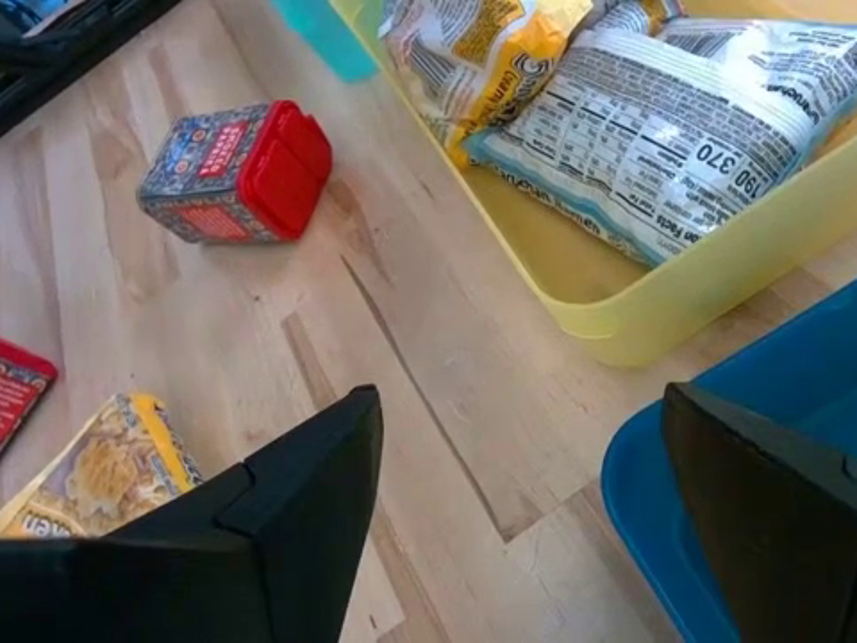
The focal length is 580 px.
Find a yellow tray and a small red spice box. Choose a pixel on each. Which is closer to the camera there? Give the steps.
Yellow tray: pixel (632, 311), depth ≈ 16.7 cm
Small red spice box: pixel (236, 179), depth ≈ 28.3 cm
Comparison: 16.7 < 28.3
Closer to the camera: yellow tray
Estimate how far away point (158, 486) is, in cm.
22.2
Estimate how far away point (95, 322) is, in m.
0.35
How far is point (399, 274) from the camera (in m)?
0.28
